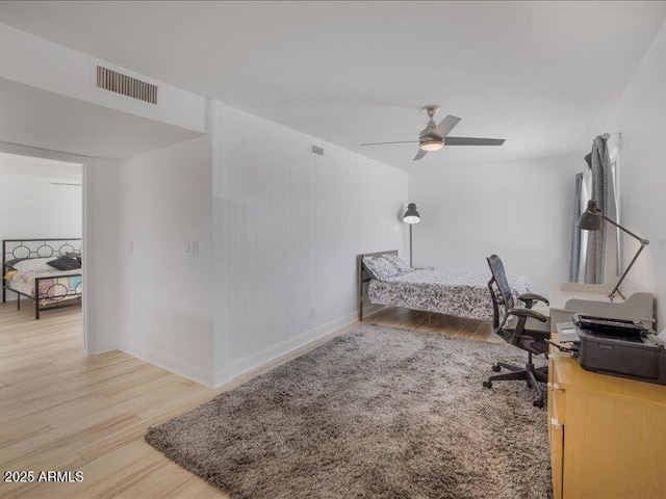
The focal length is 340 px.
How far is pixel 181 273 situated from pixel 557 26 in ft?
10.4

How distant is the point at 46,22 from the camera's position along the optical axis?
1747 millimetres

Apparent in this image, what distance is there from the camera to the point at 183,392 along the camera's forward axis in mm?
2684

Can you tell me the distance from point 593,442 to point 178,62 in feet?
9.67

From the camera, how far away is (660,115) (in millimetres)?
1827

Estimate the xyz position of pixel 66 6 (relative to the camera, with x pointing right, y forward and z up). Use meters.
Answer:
(-1.29, 1.62, 1.18)

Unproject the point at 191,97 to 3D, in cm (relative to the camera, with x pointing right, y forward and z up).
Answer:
(-112, 267, 121)

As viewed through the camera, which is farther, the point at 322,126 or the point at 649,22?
the point at 322,126

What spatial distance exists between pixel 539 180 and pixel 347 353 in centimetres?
409

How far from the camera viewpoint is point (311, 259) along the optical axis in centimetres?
387

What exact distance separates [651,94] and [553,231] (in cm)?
348

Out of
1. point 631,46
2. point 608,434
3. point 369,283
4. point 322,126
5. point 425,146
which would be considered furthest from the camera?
point 369,283

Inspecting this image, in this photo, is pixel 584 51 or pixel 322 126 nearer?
pixel 584 51

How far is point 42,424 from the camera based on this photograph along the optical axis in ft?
7.38

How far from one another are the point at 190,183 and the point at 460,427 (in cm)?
277

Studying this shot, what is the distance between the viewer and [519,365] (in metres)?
3.02

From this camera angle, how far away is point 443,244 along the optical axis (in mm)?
5996

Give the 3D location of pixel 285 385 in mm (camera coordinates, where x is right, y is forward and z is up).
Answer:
(-386, 2730, -1106)

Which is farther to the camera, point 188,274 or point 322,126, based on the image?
point 322,126

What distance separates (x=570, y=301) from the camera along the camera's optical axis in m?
2.23

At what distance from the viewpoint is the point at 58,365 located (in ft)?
10.6

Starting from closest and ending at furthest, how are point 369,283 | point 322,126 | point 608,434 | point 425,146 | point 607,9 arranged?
point 608,434 < point 607,9 < point 425,146 < point 322,126 < point 369,283

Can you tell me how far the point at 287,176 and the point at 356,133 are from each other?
0.93 metres
